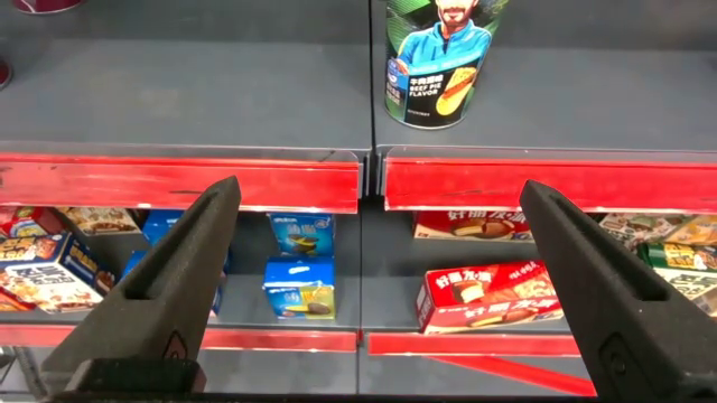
A straight line from the red shelf lip at [179, 180] to the green-black can at [440, 57] would be 18.9 centimeters long.
A straight line from the spot at [672, 365] to the spot at [384, 300] would be 51.7 centimeters long.
A straight line from the spot at [478, 22] to the spot at [437, 195] would be 10.9 centimeters long.
A straight line from the spot at [43, 296] to the spot at [676, 120] would be 72.8 centimeters long.
Of the two, the spot at [478, 22] and the spot at [676, 120], the farther is the spot at [676, 120].
Of the spot at [43, 296] and the red shelf lip at [179, 180], the camera is closer to the red shelf lip at [179, 180].
Of the spot at [672, 365] and the green-black can at [440, 57], the one farther from the camera is the green-black can at [440, 57].
